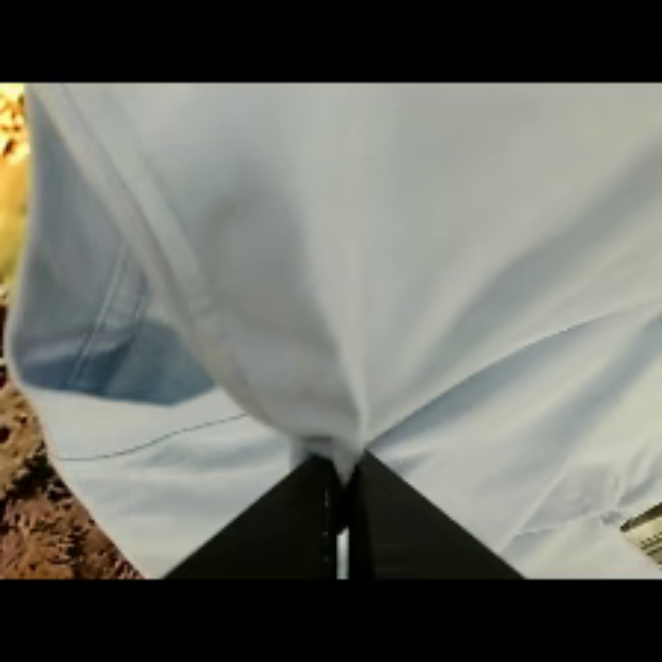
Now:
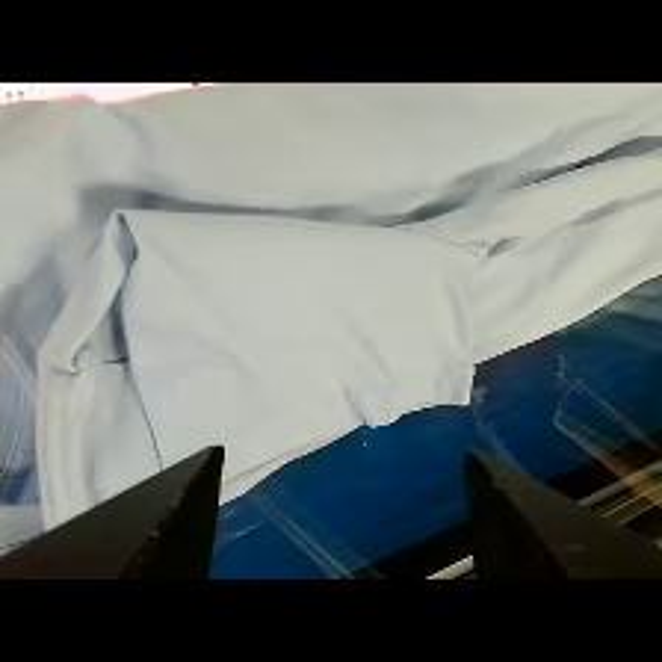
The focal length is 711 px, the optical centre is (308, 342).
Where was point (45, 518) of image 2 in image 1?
[187, 402]
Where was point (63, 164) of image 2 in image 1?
out of view
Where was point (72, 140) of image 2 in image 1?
out of view
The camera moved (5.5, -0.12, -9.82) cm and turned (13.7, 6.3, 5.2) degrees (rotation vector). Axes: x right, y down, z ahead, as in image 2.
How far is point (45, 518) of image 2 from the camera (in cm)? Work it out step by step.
Match in image 1: (187, 402)
Lens distortion: small
With the camera's turn undone = (187, 402) rotated by (-13.7, -6.3, -5.2) degrees = (110, 600)
Parallax in y = 600 - 518 = 82 px
Pixels from centre = 600 - 342 = 258 px
Depth = (focal length * move down - pixels from centre * move ahead) / parallax = (711 * (-0.12) - 258 * (-9.82)) / 82 = (-85.32 - (-2533.56)) / 82 = 2448.24 / 82 = 29.9 cm
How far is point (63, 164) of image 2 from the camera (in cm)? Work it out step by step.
Match in image 1: out of view, so can't triangulate
Depth by eye: about 26.9 cm
